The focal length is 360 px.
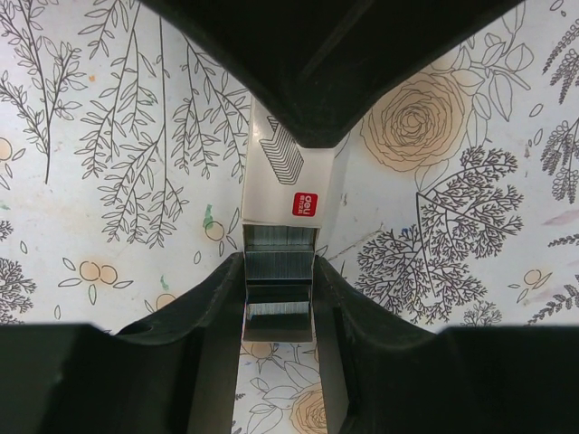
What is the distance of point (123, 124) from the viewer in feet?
0.43

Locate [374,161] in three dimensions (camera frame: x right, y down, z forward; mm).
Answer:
(36, -23, 138)

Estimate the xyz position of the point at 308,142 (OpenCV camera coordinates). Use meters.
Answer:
(0.007, -0.023, 0.104)

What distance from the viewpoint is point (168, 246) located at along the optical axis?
14.9cm

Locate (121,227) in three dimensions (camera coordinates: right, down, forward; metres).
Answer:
(-0.066, 0.003, 0.146)

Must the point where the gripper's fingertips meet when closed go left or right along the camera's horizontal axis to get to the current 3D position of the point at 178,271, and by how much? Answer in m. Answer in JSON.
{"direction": "left", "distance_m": 0.043}

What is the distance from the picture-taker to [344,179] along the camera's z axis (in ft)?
0.46

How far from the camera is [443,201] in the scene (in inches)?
5.64

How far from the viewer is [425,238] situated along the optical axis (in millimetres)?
148

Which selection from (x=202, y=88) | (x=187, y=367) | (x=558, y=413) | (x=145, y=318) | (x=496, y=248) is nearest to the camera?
(x=558, y=413)

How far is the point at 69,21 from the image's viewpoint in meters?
0.12

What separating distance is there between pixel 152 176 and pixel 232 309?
0.209ft

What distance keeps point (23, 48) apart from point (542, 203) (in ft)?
0.68

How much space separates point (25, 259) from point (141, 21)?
0.358 ft

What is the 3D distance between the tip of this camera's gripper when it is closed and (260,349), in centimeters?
4.7

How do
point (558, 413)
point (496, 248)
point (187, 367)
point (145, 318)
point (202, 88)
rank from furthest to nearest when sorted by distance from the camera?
point (496, 248) → point (202, 88) → point (145, 318) → point (187, 367) → point (558, 413)

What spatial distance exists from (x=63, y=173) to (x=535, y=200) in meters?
0.19

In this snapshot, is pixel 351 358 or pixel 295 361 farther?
pixel 295 361

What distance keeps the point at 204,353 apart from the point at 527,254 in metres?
0.14

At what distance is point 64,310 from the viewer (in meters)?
0.16

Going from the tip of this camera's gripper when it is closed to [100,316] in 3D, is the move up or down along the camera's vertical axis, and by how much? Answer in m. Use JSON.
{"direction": "down", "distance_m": 0.026}

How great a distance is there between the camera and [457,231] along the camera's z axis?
148mm

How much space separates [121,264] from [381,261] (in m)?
0.11

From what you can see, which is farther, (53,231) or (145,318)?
(53,231)

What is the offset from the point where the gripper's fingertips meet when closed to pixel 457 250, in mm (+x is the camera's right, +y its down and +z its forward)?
(76, -5, 1)

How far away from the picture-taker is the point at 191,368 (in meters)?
0.06
